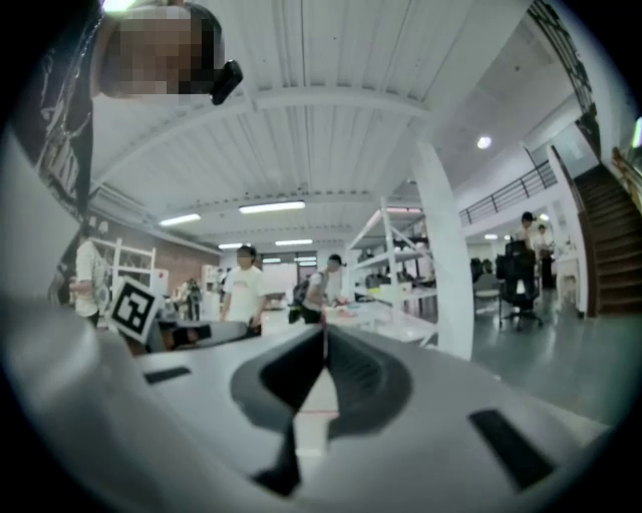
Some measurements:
does pixel 387,173 sit closer to the lens than pixel 339,247 does
Options: No | Yes
Yes
How far does the camera sit from pixel 339,227?
Options: 988 cm | 2074 cm | 224 cm | 471 cm
471 cm
Estimate how far pixel 256,216 lies from pixel 387,173 in the physical scene.
Options: 199 cm | 318 cm
318 cm
How far does the camera sit from pixel 256,216?
Options: 185 cm | 363 cm | 94 cm | 48 cm
363 cm
